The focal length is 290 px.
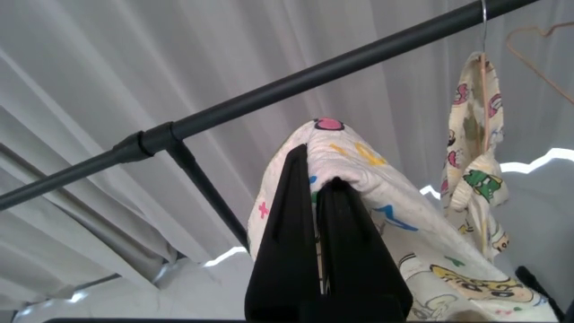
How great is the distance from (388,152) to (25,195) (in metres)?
1.195

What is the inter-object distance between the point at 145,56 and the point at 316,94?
57.8cm

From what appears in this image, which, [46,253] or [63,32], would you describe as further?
[46,253]

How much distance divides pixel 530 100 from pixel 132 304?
2173 millimetres

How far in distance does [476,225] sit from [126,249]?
5.328ft

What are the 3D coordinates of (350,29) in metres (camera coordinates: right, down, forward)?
(0.209, -0.429, 0.914)

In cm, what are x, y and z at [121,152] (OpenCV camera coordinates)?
(-20.5, -1.6, 36.4)

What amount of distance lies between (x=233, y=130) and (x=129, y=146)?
2.534ft

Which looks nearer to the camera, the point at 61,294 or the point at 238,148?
the point at 238,148

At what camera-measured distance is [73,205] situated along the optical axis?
1296 mm

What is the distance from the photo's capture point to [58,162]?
1.156 m

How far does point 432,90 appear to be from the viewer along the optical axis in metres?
1.079

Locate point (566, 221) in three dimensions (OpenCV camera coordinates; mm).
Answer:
(1132, 225, 1155)

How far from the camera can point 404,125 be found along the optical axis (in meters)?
1.189

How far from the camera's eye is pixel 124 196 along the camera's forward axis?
1.295 m

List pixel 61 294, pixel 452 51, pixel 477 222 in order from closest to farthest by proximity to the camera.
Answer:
pixel 477 222 < pixel 452 51 < pixel 61 294

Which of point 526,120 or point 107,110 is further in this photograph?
point 526,120

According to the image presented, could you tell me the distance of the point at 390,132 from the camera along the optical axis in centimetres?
120.6

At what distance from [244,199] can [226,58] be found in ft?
2.144

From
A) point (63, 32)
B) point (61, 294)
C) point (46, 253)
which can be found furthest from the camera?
point (61, 294)

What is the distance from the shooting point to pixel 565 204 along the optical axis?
1199 millimetres

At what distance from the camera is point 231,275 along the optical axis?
1.535m

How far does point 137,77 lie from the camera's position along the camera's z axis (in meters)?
0.939
